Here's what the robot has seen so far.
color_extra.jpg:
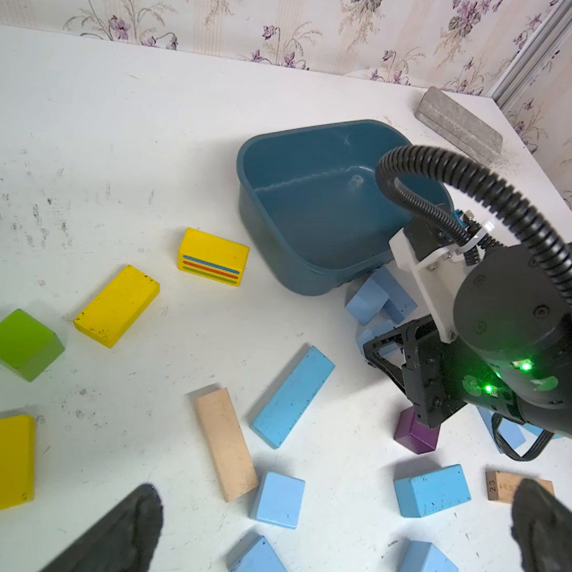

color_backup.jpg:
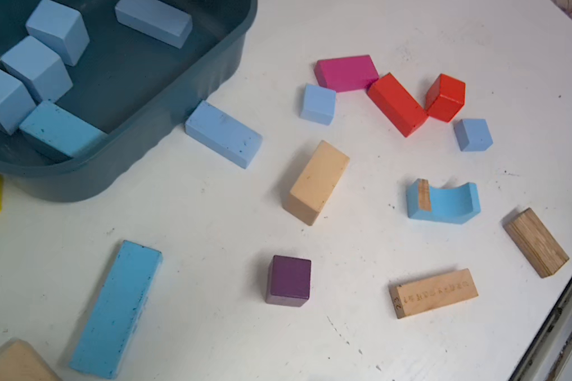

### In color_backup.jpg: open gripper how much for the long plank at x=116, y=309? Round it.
0.03 m.

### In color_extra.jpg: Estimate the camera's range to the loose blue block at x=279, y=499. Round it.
0.26 m.

